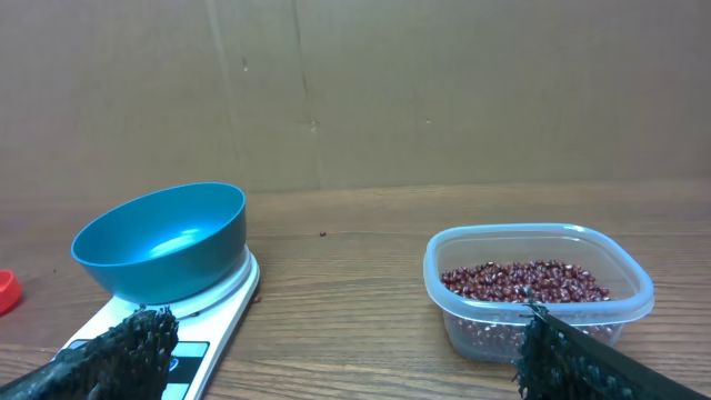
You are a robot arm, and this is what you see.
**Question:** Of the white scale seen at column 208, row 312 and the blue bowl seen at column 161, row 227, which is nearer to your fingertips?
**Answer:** white scale

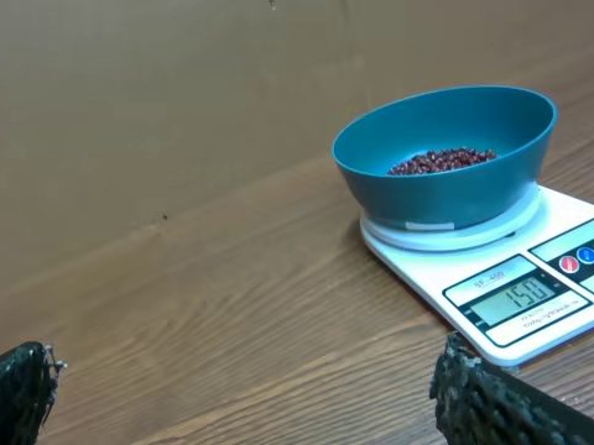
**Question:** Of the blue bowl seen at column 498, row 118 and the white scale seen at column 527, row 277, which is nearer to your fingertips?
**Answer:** white scale

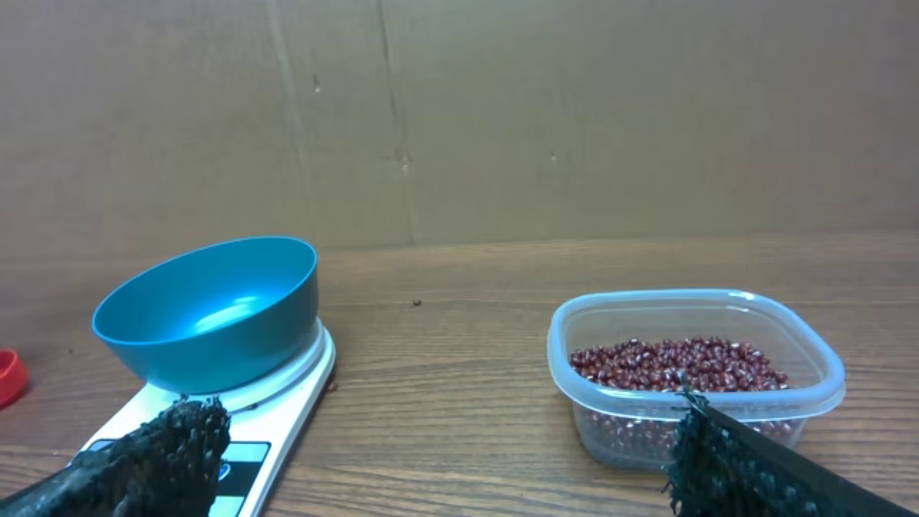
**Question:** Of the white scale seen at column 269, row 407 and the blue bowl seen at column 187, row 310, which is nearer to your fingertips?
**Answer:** white scale

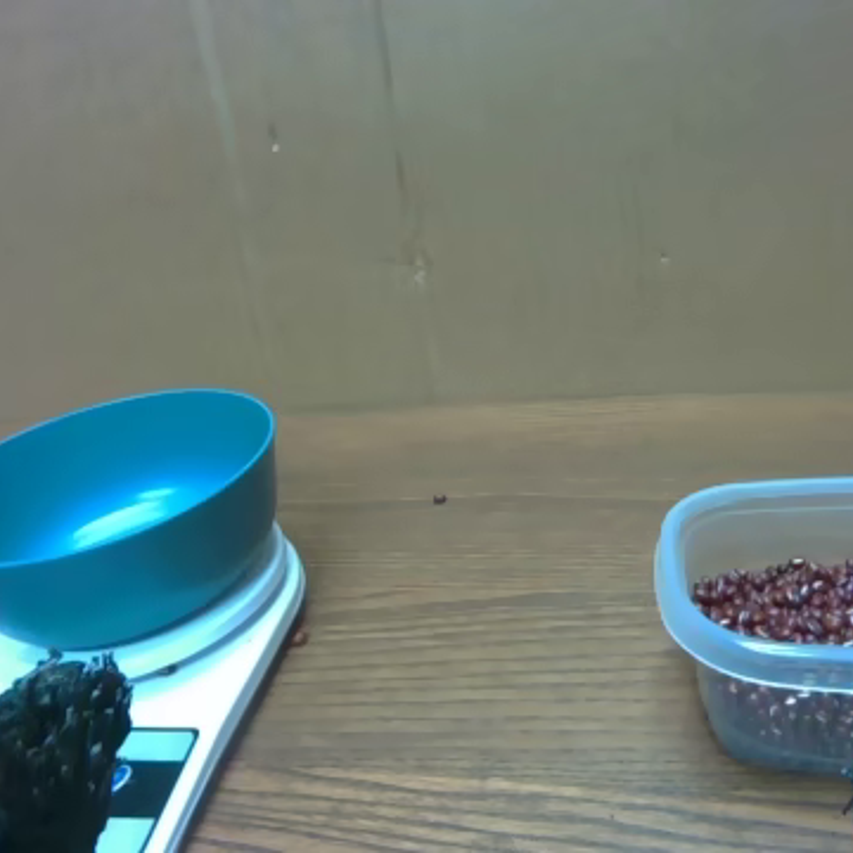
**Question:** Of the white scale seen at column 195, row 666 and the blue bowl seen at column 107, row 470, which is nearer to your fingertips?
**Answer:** white scale

